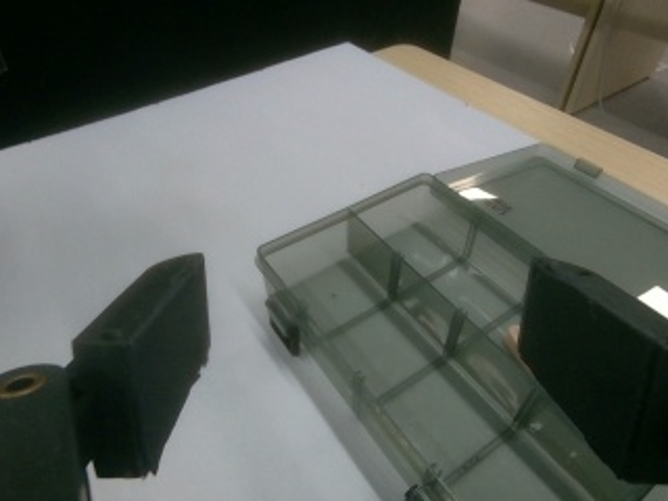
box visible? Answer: Yes.
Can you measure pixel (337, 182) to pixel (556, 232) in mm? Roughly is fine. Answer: 166 mm.
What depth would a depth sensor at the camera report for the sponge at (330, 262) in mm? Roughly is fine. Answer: Can't see any sponge.
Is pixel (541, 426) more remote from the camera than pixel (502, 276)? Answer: No.
